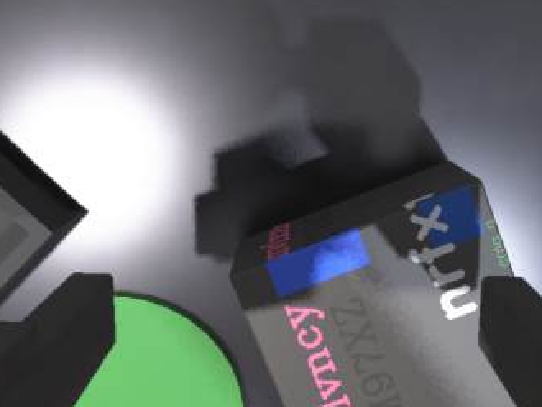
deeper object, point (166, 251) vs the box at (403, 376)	point (166, 251)
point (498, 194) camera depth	21.8 centimeters
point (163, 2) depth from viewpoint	20.8 centimeters
